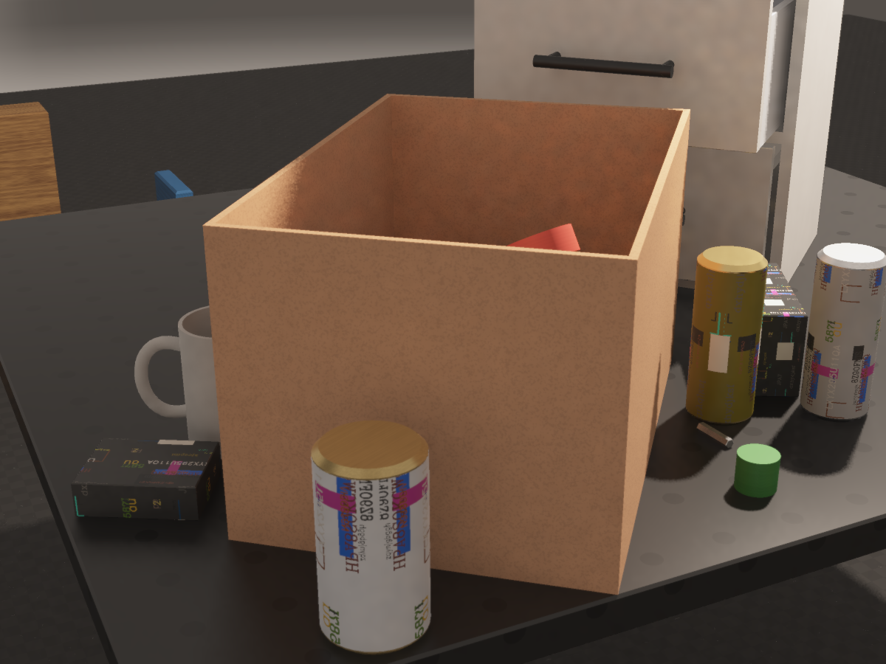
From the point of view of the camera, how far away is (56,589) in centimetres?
183.5

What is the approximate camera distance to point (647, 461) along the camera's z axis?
925 mm

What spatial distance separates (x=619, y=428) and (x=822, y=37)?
0.658m

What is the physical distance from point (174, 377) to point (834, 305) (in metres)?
0.545

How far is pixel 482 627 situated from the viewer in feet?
2.466

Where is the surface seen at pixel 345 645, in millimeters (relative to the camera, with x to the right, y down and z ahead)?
(-56, 180, 725)

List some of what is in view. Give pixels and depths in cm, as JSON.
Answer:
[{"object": "cylinder", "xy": [757, 470], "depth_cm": 88.2}]

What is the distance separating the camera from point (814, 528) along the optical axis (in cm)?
85.2

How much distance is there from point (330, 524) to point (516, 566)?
0.150 metres

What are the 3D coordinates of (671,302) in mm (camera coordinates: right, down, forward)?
(187, -24, 1030)

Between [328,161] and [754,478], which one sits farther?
[328,161]

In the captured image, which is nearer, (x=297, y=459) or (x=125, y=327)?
(x=297, y=459)

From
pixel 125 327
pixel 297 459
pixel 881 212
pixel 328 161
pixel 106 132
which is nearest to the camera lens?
pixel 297 459

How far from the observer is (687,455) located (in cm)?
94.7

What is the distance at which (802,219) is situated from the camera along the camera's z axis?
1305mm

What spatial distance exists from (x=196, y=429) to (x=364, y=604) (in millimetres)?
287

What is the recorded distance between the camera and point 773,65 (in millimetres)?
1121

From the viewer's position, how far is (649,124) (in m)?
1.043
